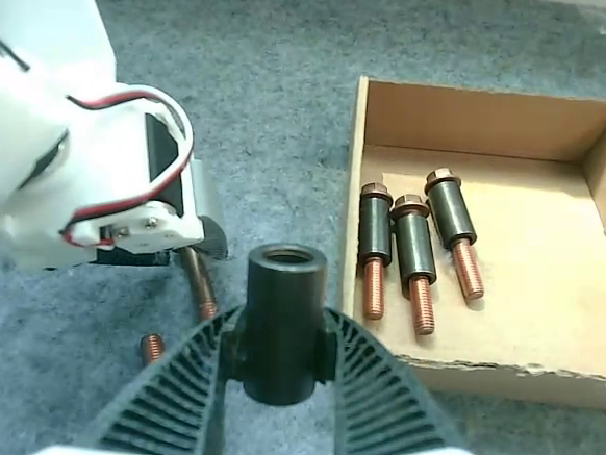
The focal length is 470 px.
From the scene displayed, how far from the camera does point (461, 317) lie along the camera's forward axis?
233 mm

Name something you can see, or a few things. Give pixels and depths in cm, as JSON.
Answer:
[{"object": "upright sleeve", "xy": [285, 287], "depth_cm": 9.8}]

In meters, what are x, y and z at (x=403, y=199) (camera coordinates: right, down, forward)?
(0.054, -0.015, 0.251)

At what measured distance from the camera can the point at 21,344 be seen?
22.0 centimetres

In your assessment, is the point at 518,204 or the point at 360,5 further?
the point at 360,5

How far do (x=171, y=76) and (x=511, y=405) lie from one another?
28.9 centimetres

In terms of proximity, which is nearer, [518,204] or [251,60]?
[518,204]

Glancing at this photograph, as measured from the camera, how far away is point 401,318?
23.1 centimetres

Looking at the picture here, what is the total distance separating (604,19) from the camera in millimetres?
391

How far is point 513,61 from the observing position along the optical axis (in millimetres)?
353

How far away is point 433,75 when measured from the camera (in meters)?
0.342

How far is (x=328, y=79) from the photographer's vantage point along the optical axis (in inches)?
13.17

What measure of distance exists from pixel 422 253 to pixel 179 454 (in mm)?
178

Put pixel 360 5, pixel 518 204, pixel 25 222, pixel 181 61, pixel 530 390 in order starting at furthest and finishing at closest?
pixel 360 5 → pixel 181 61 → pixel 518 204 → pixel 530 390 → pixel 25 222

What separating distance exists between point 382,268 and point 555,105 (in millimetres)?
134

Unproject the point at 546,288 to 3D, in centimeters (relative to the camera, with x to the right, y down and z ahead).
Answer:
(12.6, 3.2, 24.3)

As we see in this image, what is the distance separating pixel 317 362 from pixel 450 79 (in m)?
0.287

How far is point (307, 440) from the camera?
7.88 inches
